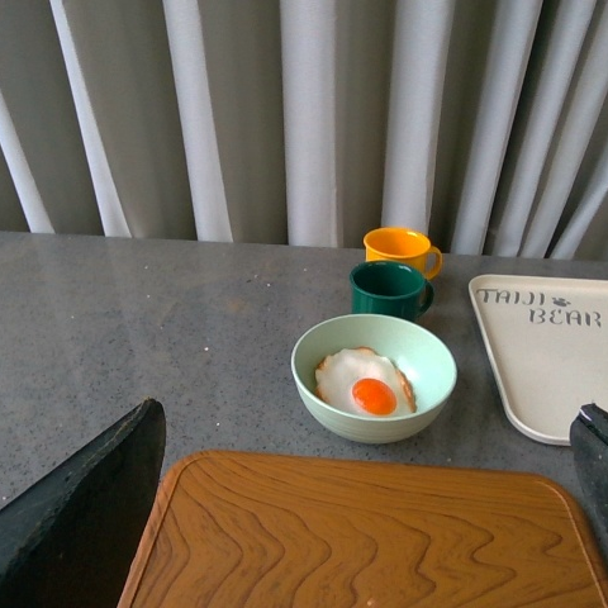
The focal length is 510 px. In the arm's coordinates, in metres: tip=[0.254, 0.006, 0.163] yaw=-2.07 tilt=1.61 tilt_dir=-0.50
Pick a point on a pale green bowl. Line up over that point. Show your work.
Pale green bowl: at (418, 354)
Where the gripper would land: below the image
Error right in the image ≈ 0.084 m
Error up in the image ≈ 0.288 m
Image right, in the arm's axes = (cos(yaw), sin(yaw)) = (cos(-2.07), sin(-2.07)) = (-0.479, -0.878)
Image up, in the arm's axes = (-sin(yaw), cos(yaw)) = (0.878, -0.479)
Move = error right × image right + error up × image up = 0.084 × (-0.479, -0.878) + 0.288 × (0.878, -0.479) = (0.213, -0.212) m
Target = tip + move = (0.254, 0.006) + (0.213, -0.212) = (0.467, -0.206) m
Length of the move = √(0.213² + (-0.212)²) = 0.301 m
Already lined up (within 0.02 m)? 0.301 ≥ 0.02, so no
